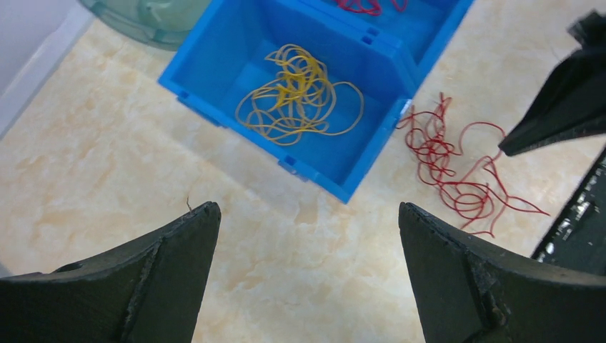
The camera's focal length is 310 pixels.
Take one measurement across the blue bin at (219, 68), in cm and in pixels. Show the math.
Physical span ≈ 24.1 cm
Edges: (202, 17), (389, 136)
Span in the image = √((389 − 202)² + (136 − 17)²) = 222 px
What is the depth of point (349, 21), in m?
0.308
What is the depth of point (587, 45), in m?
0.215
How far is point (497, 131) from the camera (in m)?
0.381
